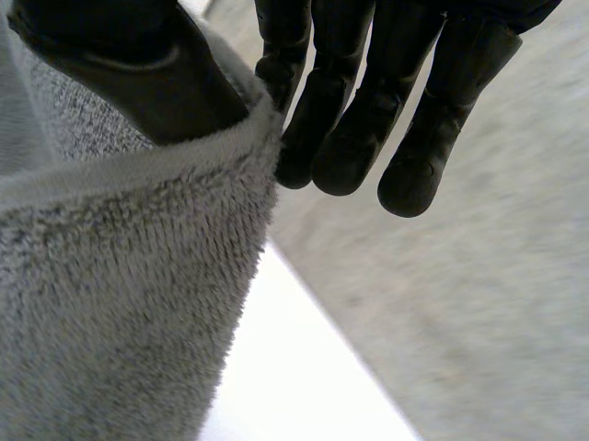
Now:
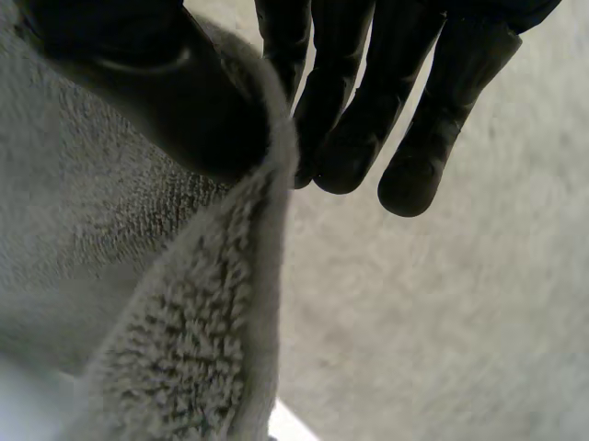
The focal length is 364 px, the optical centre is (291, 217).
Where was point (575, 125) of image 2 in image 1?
out of view
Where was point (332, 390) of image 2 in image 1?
[447, 407]
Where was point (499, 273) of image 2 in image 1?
out of view
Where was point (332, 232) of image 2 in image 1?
[466, 251]
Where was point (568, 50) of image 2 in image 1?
out of view
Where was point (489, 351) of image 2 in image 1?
out of view
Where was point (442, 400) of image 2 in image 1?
out of view
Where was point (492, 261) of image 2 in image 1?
out of view
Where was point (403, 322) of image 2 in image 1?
[539, 360]
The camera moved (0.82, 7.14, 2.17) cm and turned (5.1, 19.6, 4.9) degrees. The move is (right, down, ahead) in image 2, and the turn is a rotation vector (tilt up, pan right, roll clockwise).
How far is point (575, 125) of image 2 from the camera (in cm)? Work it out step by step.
In image 1: out of view, so can't triangulate
Depth ≈ 57.1 cm
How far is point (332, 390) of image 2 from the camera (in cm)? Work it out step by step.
In image 1: (447, 407)
Lens distortion: small
Without the rotation = (447, 407) rotated by (-5.1, -19.6, -4.9) degrees = (334, 423)
Parallax in y = 423 - 390 = 33 px
Pixels from centre = 423 - 217 = 206 px
Depth = (focal length · move down - pixels from centre · move ahead) / parallax = (364 · 7.14 - 206 · 2.17) / 33 = (2598.96 - 447.02) / 33 = 2151.94 / 33 = 65.2 cm
